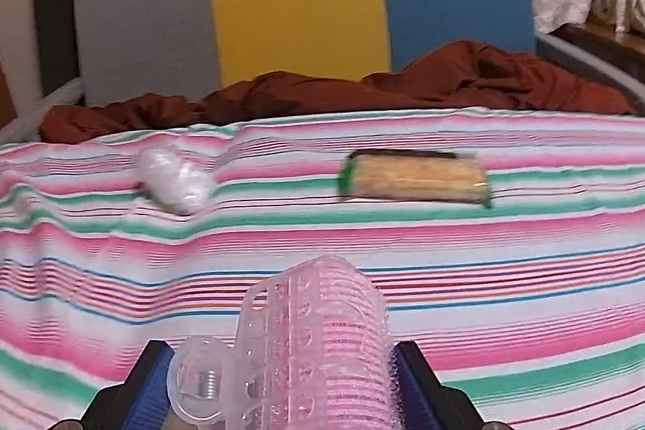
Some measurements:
- Would the white wad at (174, 176) make it through a 7cm-wide passage? (Y/N)
- Y.
- Please compare the white wad at (174, 176) and the pink roller at (317, 373) and say which is nearer to the camera.
- The pink roller.
- Which is at less depth: the striped cloth at (564, 304) or the green-edged cracker pack at (414, 179)?
- The striped cloth.
- How much distance lies between the pink roller at (317, 373) and the striped cloth at (564, 304), point to point?
- 16.4cm.
